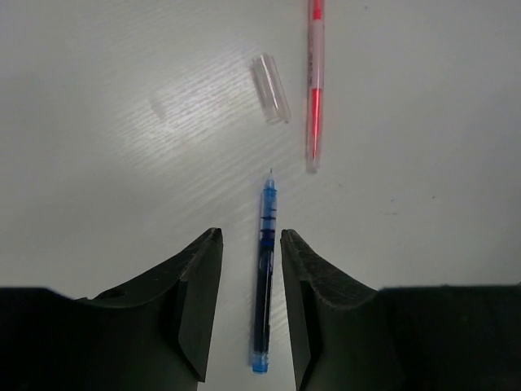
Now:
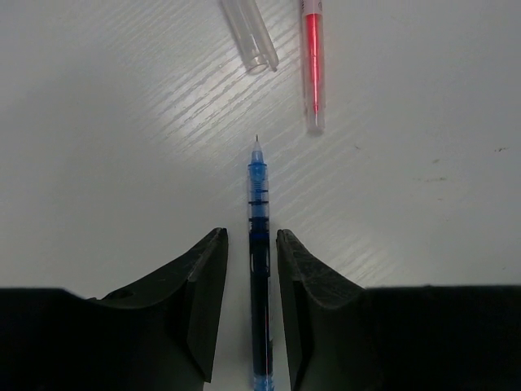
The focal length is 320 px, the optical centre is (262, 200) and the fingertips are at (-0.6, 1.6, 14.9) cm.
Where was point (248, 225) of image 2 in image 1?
[259, 235]
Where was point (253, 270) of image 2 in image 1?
[261, 269]
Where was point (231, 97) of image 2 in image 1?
[252, 138]
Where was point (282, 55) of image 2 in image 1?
[293, 113]
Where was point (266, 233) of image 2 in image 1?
[272, 241]
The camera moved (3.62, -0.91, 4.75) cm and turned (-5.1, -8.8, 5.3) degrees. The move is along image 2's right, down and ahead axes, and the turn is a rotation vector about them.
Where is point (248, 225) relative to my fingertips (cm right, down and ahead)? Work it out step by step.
In image 1: (259, 235)
Lens distortion: small
Corrected for the turn = (259, 235) rotated by (5.1, 8.8, -5.3) degrees = (310, 204)
Disparity in x = 310 - 248 = 62 px
Pixels from centre = 310 - 262 = 48 px
Depth = (focal length * move right - pixels from centre * move ahead) / disparity = (320 * 3.62 - 48 * 4.75) / 62 = (1158.4 - 228) / 62 = 930.4 / 62 = 15.0 cm
Right of the camera = (x - centre x) * depth / focal length = (248 - 262) * 15.0 / 320 = -0.7 cm
Down from the camera = (y - centre y) * depth / focal length = (225 - 200) * 15.0 / 320 = 1.2 cm
From the fingertips = (right, down, depth) - fingertips = (-0.7, 1.2, 15.0) - (-0.6, 1.6, 14.9) = (-0.1, -0.4, 0.1) cm
Between the fingers? yes
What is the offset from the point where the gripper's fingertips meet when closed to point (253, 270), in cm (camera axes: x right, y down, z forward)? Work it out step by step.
In image 1: (261, 269)
Lens distortion: small
Corrected for the turn = (261, 269) rotated by (5.1, 8.8, -5.3) degrees = (315, 238)
Disparity in x = 315 - 253 = 62 px
Pixels from centre = 315 - 262 = 53 px
Depth = (focal length * move right - pixels from centre * move ahead) / disparity = (320 * 3.62 - 53 * 4.75) / 62 = (1158.4 - 251.75) / 62 = 906.65 / 62 = 14.6 cm
Right of the camera = (x - centre x) * depth / focal length = (253 - 262) * 14.6 / 320 = -0.4 cm
Down from the camera = (y - centre y) * depth / focal length = (270 - 200) * 14.6 / 320 = 3.2 cm
From the fingertips = (right, down, depth) - fingertips = (-0.4, 3.2, 14.6) - (-0.6, 1.6, 14.9) = (0.2, 1.6, -0.3) cm
Between the fingers? yes
